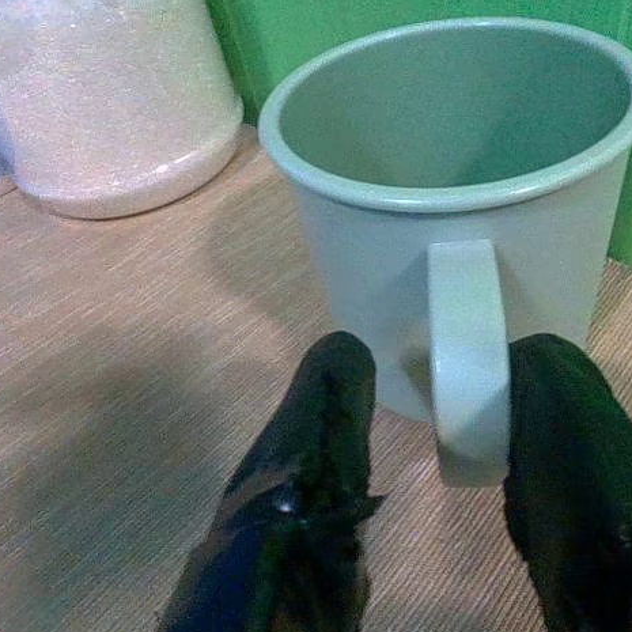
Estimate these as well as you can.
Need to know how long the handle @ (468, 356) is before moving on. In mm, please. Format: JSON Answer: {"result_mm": 46}
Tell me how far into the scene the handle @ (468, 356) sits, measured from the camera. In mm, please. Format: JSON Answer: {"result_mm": 87}
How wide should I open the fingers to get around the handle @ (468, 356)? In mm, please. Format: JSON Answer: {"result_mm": 12}
